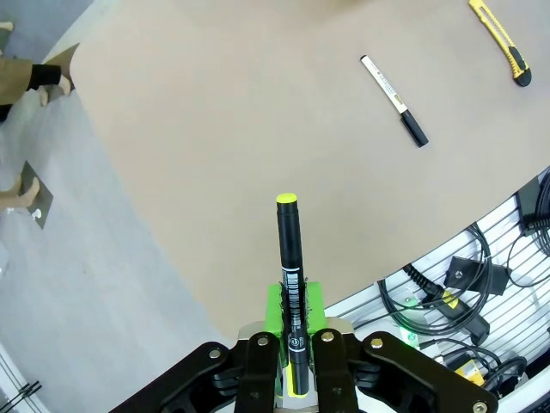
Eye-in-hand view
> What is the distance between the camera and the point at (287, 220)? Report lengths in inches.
Close to 5.2 in.
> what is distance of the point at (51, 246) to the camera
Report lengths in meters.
Close to 1.637 m.
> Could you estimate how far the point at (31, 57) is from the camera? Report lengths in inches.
I'd say 58.1 in.
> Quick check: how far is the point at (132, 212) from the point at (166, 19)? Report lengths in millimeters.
1224 mm or so.
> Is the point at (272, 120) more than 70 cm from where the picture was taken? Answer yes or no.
No
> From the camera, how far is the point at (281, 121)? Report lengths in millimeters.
397 mm or so.
